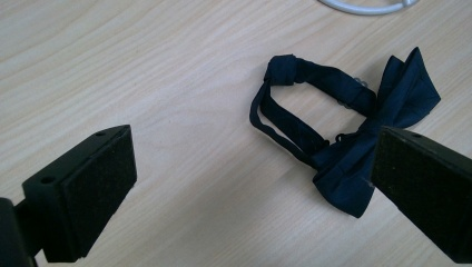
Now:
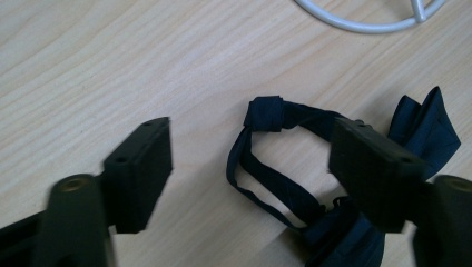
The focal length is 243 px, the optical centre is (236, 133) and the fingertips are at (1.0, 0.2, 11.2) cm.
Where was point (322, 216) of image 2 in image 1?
[326, 147]
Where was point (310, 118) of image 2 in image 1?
[316, 72]
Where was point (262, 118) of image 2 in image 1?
[279, 72]
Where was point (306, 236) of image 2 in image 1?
[313, 158]
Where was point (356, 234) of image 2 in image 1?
[354, 156]
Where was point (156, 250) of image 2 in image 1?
[192, 176]
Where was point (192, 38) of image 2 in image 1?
[222, 16]
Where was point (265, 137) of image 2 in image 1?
[280, 91]
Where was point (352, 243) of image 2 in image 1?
[350, 162]
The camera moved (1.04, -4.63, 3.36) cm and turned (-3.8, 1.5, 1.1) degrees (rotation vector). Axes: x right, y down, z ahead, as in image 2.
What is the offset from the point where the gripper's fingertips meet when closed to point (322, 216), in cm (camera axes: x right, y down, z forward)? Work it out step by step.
In image 1: (326, 147)
Lens distortion: small
Without the rotation = (326, 147) rotated by (3.8, -1.5, -1.1) degrees = (319, 129)
Parallax in y = 129 - 216 = -87 px
Pixels from centre = 129 - 133 = -4 px
Depth = (focal length × move down - pixels from centre × move ahead) / parallax = (243 × (-4.63) - (-4) × 3.36) / (-87) = (-1125.09 - (-13.44)) / (-87) = -1111.65 / (-87) = 12.8 cm
Right of the camera = (x - centre x) × depth / focal length = (322 - 236) × 12.8 / 243 = 4.5 cm
Down from the camera = (y - centre y) × depth / focal length = (216 - 133) × 12.8 / 243 = 4.4 cm
Offset = (right, down, depth) - fingertips = (4.5, 4.4, 12.8) - (1.0, 0.2, 11.2) = (3.5, 4.2, 1.6) cm
Is that point where the fingertips would close? no
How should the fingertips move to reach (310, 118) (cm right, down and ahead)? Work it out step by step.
In image 1: (316, 72)
Lens distortion: small
Without the rotation = (316, 72) rotated by (3.8, -1.5, -1.1) degrees = (309, 54)
Parallax in y = 54 - 118 = -64 px
Pixels from centre = 54 - 133 = -79 px
Depth = (focal length × move down - pixels from centre × move ahead) / parallax = (243 × (-4.63) - (-79) × 3.36) / (-64) = (-1125.09 - (-265.44)) / (-64) = -859.65 / (-64) = 13.4 cm
Right of the camera = (x - centre x) × depth / focal length = (310 - 236) × 13.4 / 243 = 4.1 cm
Down from the camera = (y - centre y) × depth / focal length = (118 - 133) × 13.4 / 243 = -0.8 cm
Offset = (right, down, depth) - fingertips = (4.1, -0.8, 13.4) - (1.0, 0.2, 11.2) = (3.1, -1.0, 2.2) cm
Is that point where the fingertips would close? no
